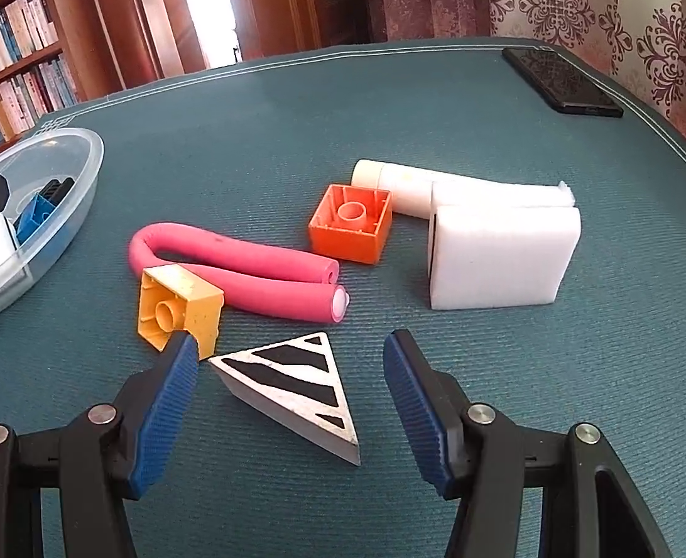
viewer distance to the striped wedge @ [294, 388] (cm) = 11.3
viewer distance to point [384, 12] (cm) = 54.2
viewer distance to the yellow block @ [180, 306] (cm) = 14.1
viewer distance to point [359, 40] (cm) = 80.3
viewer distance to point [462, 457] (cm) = 7.2
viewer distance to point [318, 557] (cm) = 10.1
